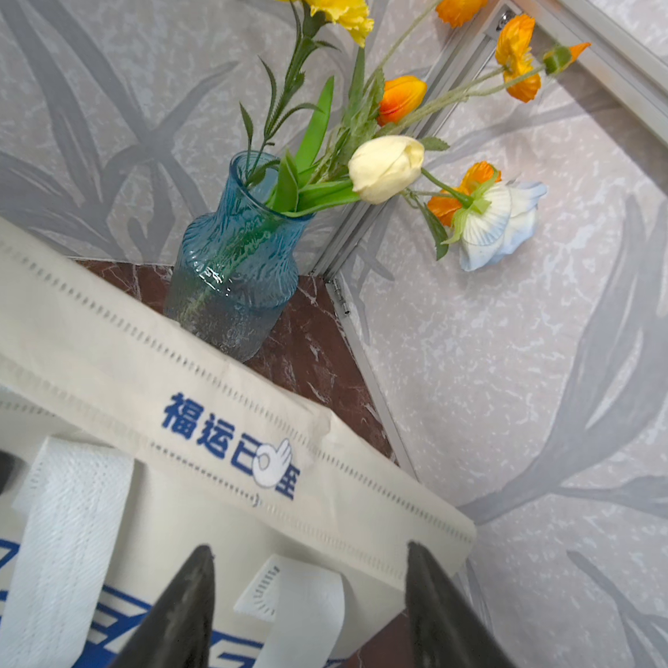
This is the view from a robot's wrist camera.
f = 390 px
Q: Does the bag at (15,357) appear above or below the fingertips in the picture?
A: above
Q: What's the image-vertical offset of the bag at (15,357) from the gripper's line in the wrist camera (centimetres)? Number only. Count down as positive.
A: -4.3
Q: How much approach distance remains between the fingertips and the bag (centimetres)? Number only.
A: 1.8
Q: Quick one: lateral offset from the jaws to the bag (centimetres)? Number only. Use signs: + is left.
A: +7.0
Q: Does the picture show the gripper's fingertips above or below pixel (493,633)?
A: above
